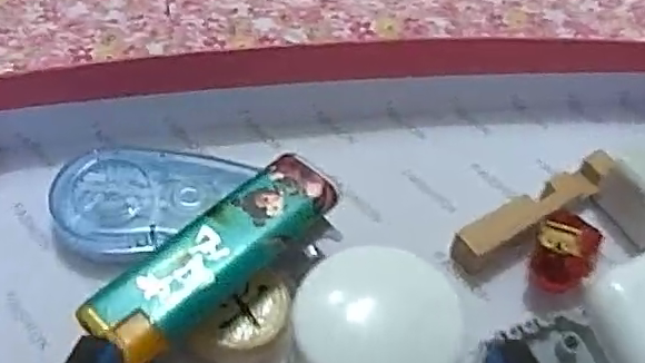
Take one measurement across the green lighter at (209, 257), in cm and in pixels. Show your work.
Real size ≈ 2.3 cm
Endpoints: (185, 226), (239, 294)
Apparent size = √((239 − 185)² + (294 − 226)²) = 87 px
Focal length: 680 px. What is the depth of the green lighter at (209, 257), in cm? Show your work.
Distance from the camera = focal length × real size ÷ apparent size = 680 × 2.3 ÷ 87 = 18.0 cm
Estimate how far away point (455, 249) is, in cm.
21.1
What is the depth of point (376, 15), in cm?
31.8
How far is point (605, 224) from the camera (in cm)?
22.7
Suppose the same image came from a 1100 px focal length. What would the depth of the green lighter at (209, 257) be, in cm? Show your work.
Distance from the camera = focal length × real size ÷ apparent size = 1100 × 2.3 ÷ 87 = 29.1 cm
